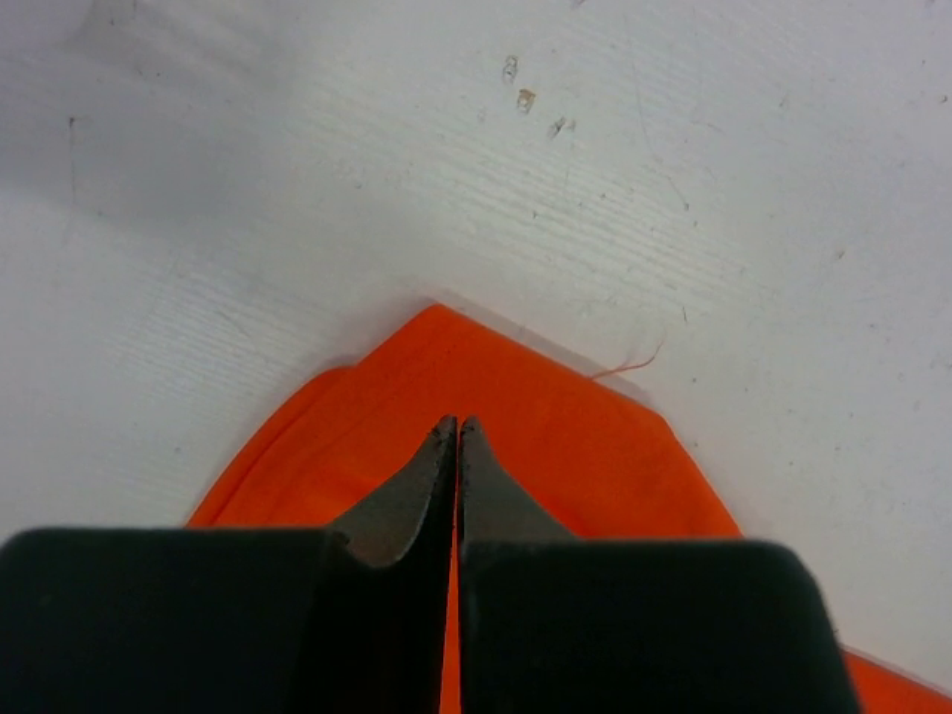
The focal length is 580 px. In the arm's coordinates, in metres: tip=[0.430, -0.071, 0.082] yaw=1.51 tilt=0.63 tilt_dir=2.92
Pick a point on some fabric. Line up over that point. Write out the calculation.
Fabric: at (354, 423)
Where the gripper would land: (441, 391)
Error right in the picture ~ -0.031 m
Error up in the picture ~ -0.011 m
Picture right, in the arm's axes = (cos(yaw), sin(yaw)) = (cos(1.51), sin(1.51)) = (0.061, 0.998)
Picture up, in the arm's axes = (-sin(yaw), cos(yaw)) = (-0.998, 0.061)
Move = error right * picture right + error up * picture up = -0.031 * (0.061, 0.998) + (-0.011) * (-0.998, 0.061) = (0.009, -0.032) m
Goal = tip + move = (0.430, -0.071) + (0.009, -0.032) = (0.439, -0.103) m
Length of the move = sqrt(0.009**2 + (-0.032)**2) = 0.033 m
Lined up to begin with (within 0.02 m)? 0.033 >= 0.02, so no
